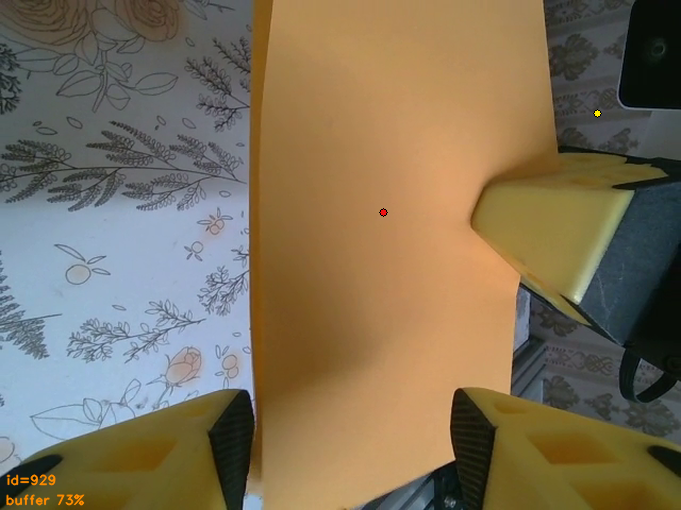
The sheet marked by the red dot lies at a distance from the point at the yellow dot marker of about 67.5 centimetres.
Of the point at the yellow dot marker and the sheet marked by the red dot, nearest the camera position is the sheet marked by the red dot.
